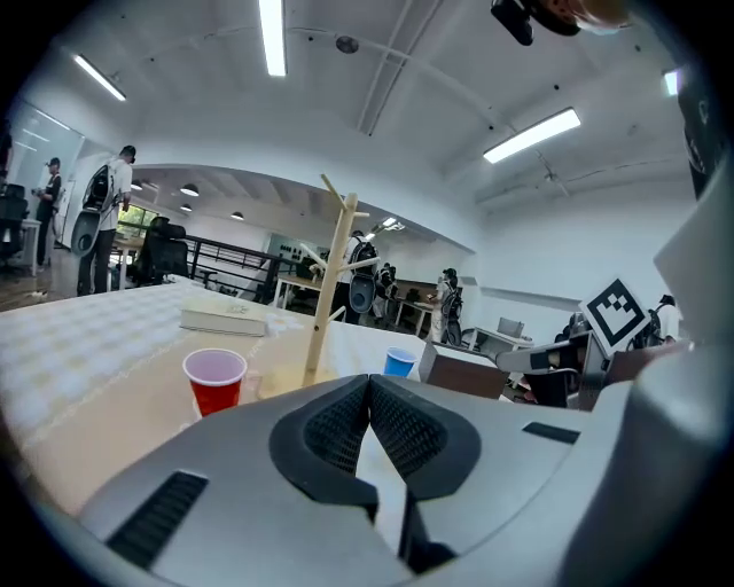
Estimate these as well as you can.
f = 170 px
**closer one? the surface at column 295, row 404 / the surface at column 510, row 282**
surface at column 295, row 404

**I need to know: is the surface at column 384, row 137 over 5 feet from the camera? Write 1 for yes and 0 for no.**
1

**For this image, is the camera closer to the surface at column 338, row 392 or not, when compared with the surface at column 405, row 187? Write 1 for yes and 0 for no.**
1

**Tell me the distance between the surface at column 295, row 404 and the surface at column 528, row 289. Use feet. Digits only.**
12.7

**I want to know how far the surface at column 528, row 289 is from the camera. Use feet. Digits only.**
8.2

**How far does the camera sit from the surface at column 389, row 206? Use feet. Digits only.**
9.9

